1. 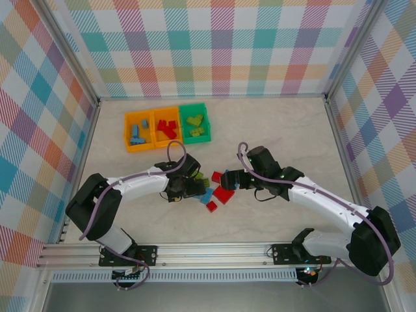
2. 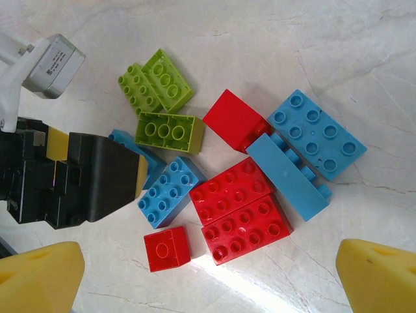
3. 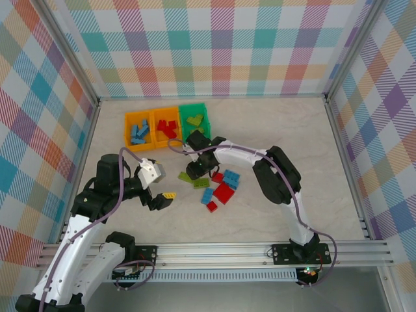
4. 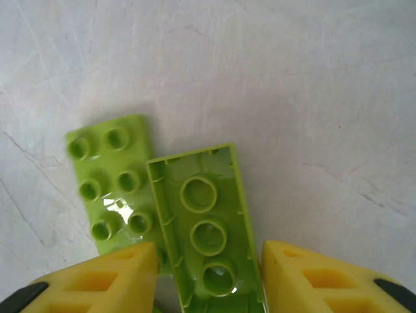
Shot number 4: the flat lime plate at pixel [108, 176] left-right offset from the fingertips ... Left: 3.9 cm.
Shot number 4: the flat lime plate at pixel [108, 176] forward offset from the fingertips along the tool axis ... 1.8 cm.
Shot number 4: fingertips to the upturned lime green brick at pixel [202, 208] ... Left: 0.2 cm, up: 1.5 cm, forward: 0.7 cm.
